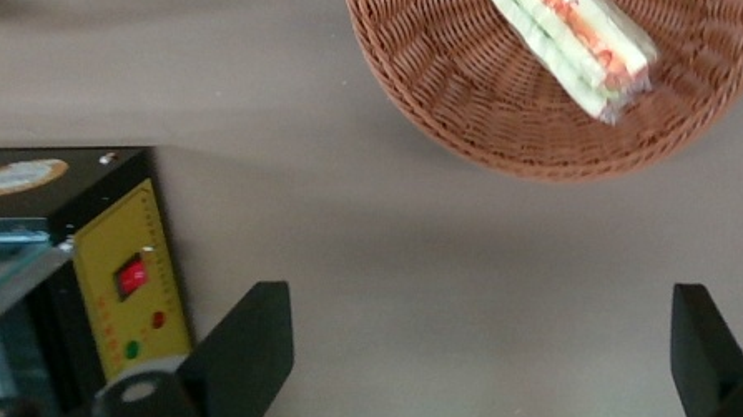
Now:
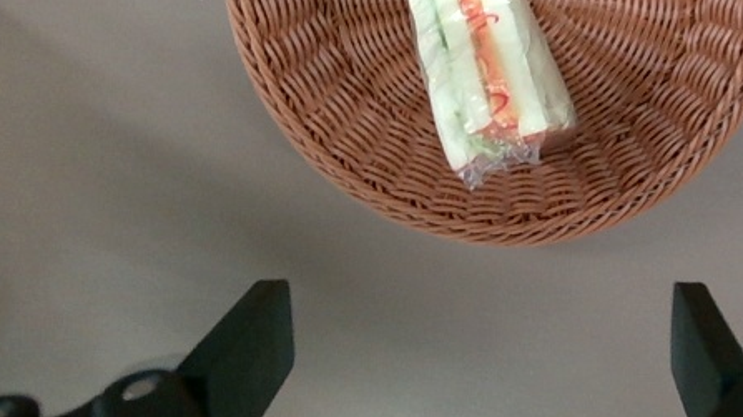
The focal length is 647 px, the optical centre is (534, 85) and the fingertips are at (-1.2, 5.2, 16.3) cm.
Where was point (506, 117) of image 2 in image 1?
[616, 66]
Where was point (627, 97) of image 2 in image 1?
[689, 18]
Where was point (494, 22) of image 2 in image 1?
[576, 5]
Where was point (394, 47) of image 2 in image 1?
[501, 56]
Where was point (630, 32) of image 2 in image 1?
out of view
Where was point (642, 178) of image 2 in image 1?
[726, 73]
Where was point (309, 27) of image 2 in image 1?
[435, 68]
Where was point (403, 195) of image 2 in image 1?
[555, 161]
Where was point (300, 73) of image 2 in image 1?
[443, 104]
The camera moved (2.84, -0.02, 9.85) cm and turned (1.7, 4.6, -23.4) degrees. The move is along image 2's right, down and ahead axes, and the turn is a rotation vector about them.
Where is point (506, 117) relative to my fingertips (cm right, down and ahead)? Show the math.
In image 1: (616, 66)
Lens distortion: small
Corrected for the turn = (616, 66) rotated by (-1.7, -4.6, 23.4) degrees = (562, 108)
Shift in x = 562 - 506 = 56 px
Pixels from centre = 562 - 534 = 28 px
Depth = (focal length * move right - pixels from centre * move ahead) / shift = (647 * 2.84 - 28 * 9.85) / 56 = (1837.48 - 275.8) / 56 = 1561.68 / 56 = 27.9 cm
Right of the camera = (x - centre x) * depth / focal length = (506 - 534) * 27.9 / 647 = -1.2 cm
Down from the camera = (y - centre y) * depth / focal length = (117 - 85) * 27.9 / 647 = 1.4 cm
Offset = (right, down, depth) - fingertips = (-1.2, 1.4, 27.9) - (-1.2, 5.2, 16.3) = (0.0, -3.8, 11.6) cm
Between the fingers? no
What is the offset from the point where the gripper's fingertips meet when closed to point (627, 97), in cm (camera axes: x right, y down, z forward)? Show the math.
In image 1: (689, 18)
Lens distortion: small
Corrected for the turn = (689, 18) rotated by (-1.7, -4.6, 23.4) degrees = (646, 93)
Shift in x = 646 - 627 = 19 px
Pixels from centre = 646 - 534 = 112 px
Depth = (focal length * move right - pixels from centre * move ahead) / shift = (647 * 2.84 - 112 * 9.85) / 19 = (1837.48 - 1103.2) / 19 = 734.28 / 19 = 38.6 cm
Right of the camera = (x - centre x) * depth / focal length = (627 - 534) * 38.6 / 647 = 5.5 cm
Down from the camera = (y - centre y) * depth / focal length = (97 - 85) * 38.6 / 647 = 0.7 cm
Offset = (right, down, depth) - fingertips = (5.5, 0.7, 38.6) - (-1.2, 5.2, 16.3) = (6.7, -4.5, 22.3) cm
Between the fingers? no
